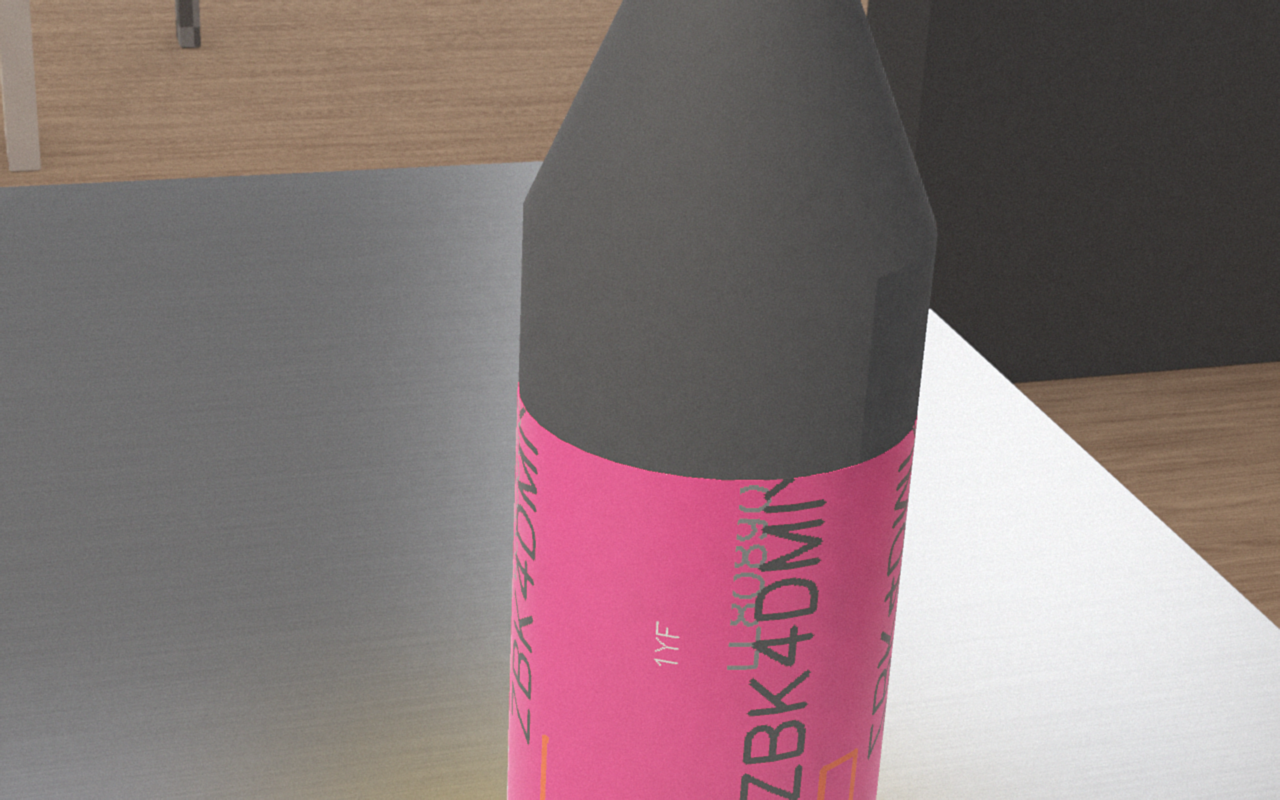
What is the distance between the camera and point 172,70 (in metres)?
3.699

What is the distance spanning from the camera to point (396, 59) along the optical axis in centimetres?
382.7

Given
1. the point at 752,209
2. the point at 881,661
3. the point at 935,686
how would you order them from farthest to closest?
the point at 935,686 → the point at 881,661 → the point at 752,209

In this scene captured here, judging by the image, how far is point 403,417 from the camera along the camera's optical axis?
0.754m

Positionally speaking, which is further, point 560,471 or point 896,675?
point 896,675

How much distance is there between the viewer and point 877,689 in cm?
42.2

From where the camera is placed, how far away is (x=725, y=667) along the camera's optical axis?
397 millimetres

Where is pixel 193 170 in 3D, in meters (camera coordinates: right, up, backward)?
(-0.660, 0.339, -3.227)

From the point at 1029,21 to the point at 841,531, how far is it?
2.138 m

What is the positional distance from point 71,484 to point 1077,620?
1.040ft

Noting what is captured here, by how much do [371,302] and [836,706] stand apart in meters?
0.471

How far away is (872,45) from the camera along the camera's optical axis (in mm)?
383

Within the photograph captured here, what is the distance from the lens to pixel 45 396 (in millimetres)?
756

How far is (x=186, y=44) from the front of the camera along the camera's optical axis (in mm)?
3820

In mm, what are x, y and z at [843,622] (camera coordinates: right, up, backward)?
(38, -41, -403)

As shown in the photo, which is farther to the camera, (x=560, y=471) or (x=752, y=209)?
(x=560, y=471)

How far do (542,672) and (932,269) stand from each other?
10.6 cm

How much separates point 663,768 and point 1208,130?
2299 mm

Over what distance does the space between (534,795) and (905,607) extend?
0.794 ft

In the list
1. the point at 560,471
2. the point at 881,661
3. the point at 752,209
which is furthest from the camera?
the point at 881,661

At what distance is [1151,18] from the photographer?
248.9cm

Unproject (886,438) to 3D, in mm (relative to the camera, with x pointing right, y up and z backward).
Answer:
(44, -7, -393)

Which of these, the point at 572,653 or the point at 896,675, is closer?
the point at 572,653
